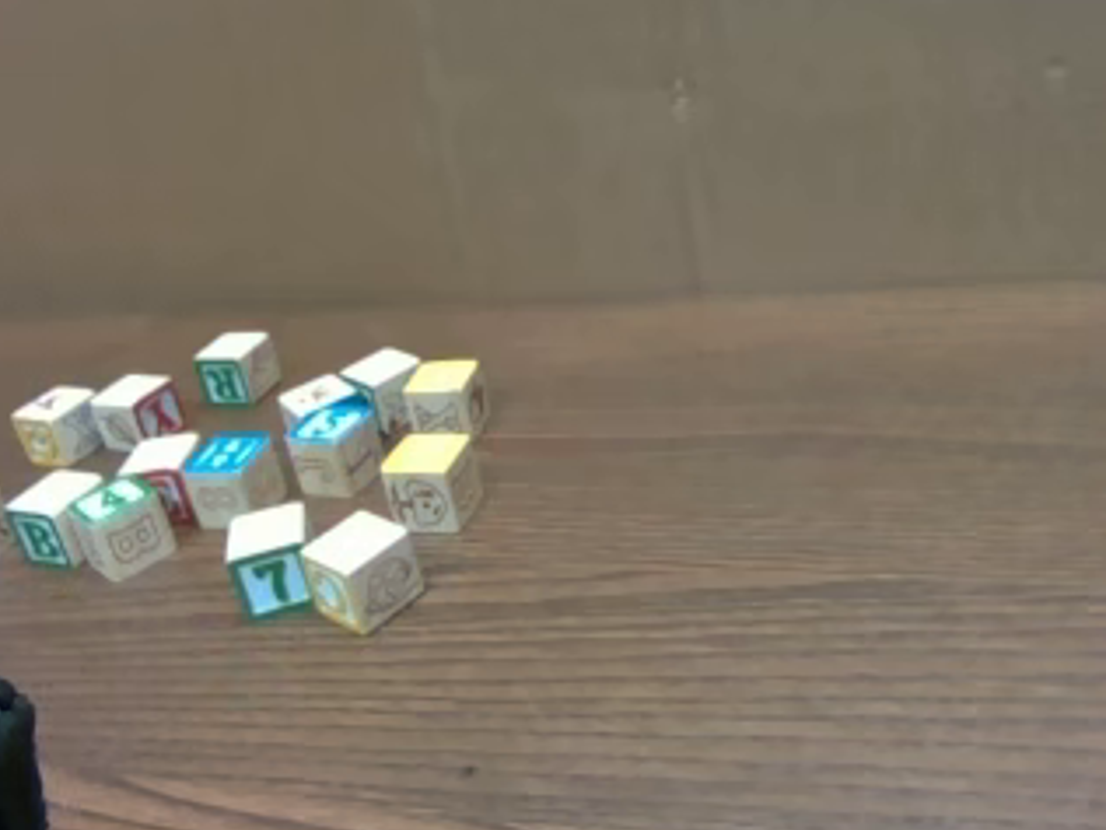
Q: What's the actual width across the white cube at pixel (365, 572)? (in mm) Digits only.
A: 42
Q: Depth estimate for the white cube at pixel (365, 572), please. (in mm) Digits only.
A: 411
